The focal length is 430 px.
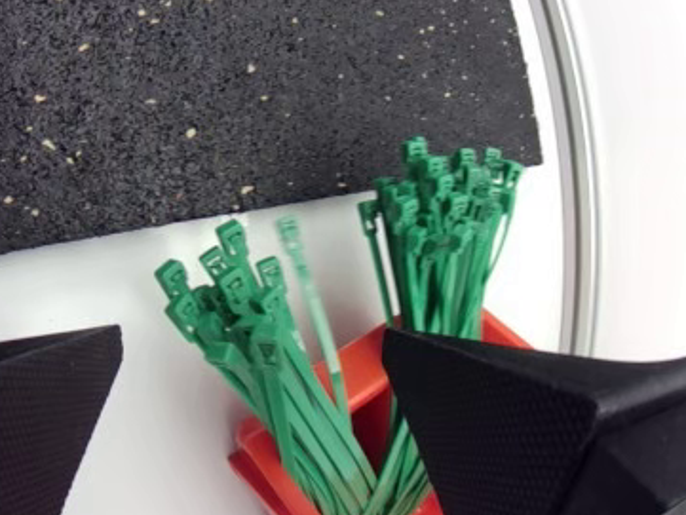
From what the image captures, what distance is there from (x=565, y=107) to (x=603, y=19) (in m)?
0.124

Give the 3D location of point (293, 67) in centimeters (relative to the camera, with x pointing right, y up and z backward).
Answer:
(-2.3, 9.9, -21.1)

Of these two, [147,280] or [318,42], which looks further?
[318,42]

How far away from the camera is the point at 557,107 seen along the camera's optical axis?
1.408 feet

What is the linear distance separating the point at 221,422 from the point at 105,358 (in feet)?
0.466

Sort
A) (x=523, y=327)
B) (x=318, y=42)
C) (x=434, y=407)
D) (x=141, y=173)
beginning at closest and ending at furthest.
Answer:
(x=434, y=407) < (x=141, y=173) < (x=318, y=42) < (x=523, y=327)

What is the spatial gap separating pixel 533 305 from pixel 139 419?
1.249ft

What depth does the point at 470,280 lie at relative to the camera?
0.187 meters

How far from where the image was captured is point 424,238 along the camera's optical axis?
161 millimetres

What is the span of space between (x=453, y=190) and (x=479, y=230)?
0.95 inches

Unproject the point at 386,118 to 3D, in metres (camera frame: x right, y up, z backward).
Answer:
(0.028, 0.083, -0.253)

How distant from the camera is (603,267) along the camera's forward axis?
0.467m

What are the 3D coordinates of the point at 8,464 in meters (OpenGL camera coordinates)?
(-0.056, -0.039, -0.053)

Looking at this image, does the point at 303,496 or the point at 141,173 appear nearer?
the point at 303,496

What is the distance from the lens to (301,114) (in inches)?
8.51

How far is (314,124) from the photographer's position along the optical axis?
22.2 centimetres

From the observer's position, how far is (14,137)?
13.2 cm

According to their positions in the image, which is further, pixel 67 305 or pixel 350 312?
pixel 350 312

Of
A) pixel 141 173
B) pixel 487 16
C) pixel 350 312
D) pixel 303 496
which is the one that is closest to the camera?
pixel 303 496

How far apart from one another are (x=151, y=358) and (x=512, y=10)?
0.422 meters

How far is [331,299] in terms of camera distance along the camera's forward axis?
254mm

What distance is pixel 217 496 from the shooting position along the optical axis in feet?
0.733

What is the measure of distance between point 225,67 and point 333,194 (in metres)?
0.089
